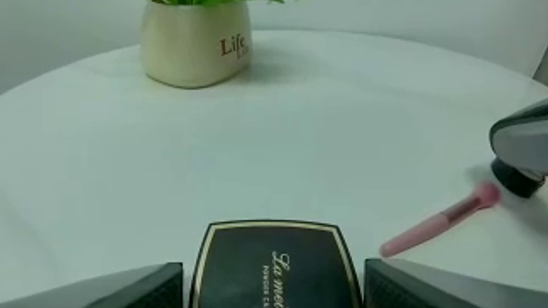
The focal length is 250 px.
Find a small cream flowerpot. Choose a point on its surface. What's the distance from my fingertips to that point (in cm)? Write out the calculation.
Where the fingertips would meet: pixel (291, 258), depth ≈ 11.0 cm
Small cream flowerpot: pixel (193, 46), depth ≈ 21.8 cm
Ahead = object depth - fingertip depth = 21.8 - 11.0 = 10.8 cm
Right of the fingertips ≈ -8.0 cm
Down from the fingertips ≈ -13.9 cm
Total distance = √(ahead² + right² + down²) = √(10.8² + (-8.0)² + (-13.9)²) = 19.3 cm
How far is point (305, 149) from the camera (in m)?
0.19
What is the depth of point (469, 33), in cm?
57.0
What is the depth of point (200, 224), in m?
0.13
